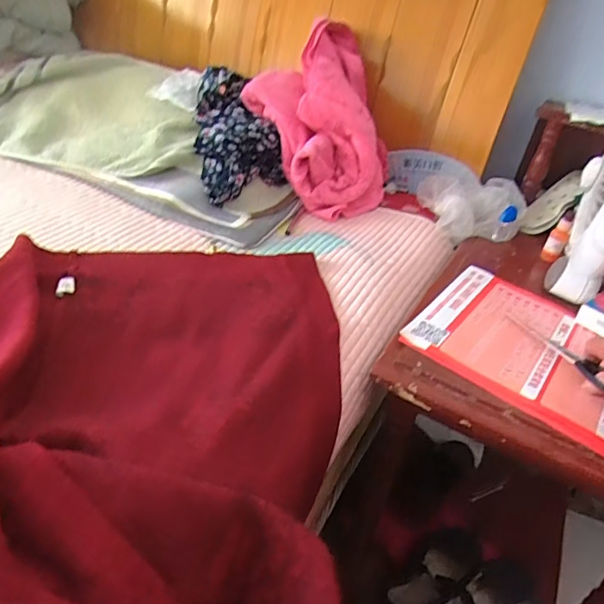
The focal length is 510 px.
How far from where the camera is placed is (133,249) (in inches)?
24.68

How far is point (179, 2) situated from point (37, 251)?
0.693 m

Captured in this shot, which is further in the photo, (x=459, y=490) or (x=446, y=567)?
(x=459, y=490)

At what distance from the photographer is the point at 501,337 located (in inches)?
21.88

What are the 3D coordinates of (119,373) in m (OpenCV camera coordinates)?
(-0.161, 0.063, 0.447)

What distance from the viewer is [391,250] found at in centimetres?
68.2

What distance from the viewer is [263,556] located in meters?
0.342

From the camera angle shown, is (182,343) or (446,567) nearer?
(182,343)

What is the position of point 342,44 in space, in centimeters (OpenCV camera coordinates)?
(6.4, -41.5, 81.8)

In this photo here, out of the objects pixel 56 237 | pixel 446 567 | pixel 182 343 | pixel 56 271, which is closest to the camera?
pixel 182 343

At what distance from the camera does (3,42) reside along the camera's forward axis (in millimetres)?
1019

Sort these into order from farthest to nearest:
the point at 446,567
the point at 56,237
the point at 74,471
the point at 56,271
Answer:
the point at 446,567 → the point at 56,237 → the point at 56,271 → the point at 74,471

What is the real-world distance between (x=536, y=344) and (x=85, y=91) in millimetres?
813

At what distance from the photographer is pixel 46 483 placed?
31.7 centimetres

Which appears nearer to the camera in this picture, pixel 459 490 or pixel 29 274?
pixel 29 274

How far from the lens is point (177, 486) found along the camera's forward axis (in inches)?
13.22

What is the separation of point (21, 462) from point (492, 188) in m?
0.724

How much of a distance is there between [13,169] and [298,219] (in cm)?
43.1

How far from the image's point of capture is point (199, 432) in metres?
0.395

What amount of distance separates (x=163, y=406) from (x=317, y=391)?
145 mm

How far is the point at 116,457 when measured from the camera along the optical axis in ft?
1.138

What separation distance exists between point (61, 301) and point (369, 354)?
32.2 cm

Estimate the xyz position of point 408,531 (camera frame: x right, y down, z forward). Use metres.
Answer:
(0.167, 0.361, 0.799)
